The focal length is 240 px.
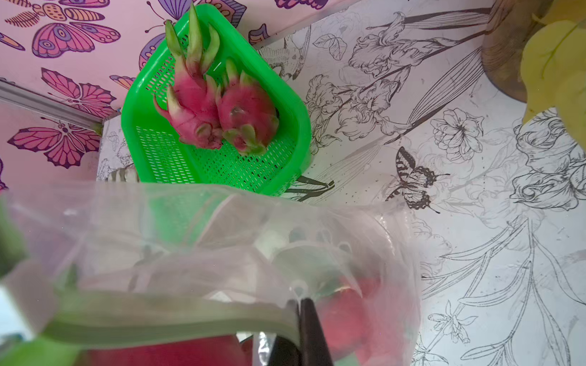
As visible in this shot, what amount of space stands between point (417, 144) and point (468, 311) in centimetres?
18.7

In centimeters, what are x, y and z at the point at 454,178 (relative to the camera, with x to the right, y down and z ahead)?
(19.5, -0.6, 28.5)

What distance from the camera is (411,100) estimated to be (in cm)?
32.3

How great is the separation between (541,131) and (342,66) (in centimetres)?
26.1

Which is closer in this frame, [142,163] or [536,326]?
[536,326]

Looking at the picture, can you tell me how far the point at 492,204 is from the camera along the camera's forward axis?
0.866ft

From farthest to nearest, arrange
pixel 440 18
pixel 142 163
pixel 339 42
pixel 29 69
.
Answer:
1. pixel 29 69
2. pixel 142 163
3. pixel 339 42
4. pixel 440 18

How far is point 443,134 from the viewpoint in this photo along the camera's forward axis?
29.8 cm

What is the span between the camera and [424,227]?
291 mm

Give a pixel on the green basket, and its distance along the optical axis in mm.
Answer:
(128, 123), 457 mm

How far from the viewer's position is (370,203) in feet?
1.061

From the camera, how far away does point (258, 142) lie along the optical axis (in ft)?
1.143

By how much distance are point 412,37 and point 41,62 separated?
2.429ft

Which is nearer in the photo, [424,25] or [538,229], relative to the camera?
[538,229]

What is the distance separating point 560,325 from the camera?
0.226 metres

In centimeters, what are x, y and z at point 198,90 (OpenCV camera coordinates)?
(-15.4, -14.1, 39.4)

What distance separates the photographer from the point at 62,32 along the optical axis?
0.461m

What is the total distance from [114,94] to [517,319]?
876 mm
